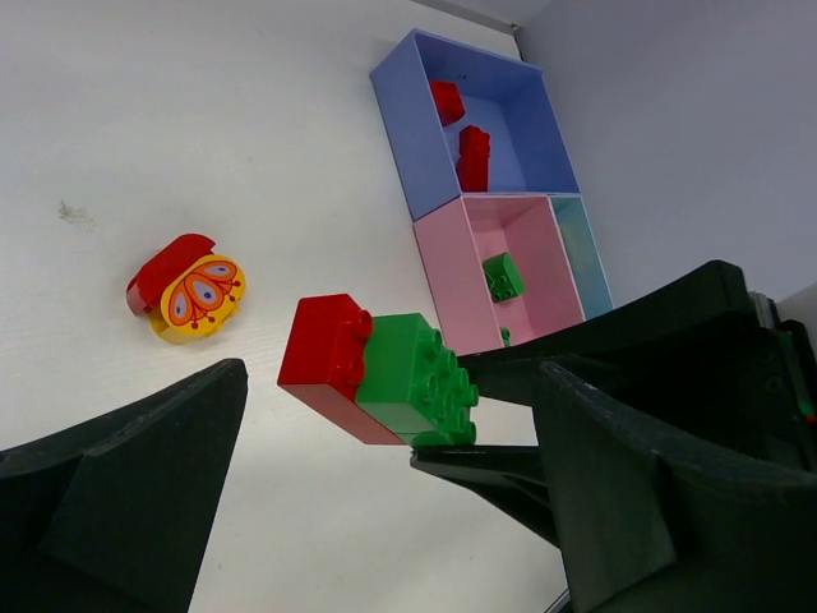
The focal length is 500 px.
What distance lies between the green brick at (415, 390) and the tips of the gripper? Around 1.1 cm to the green brick at (415, 390).
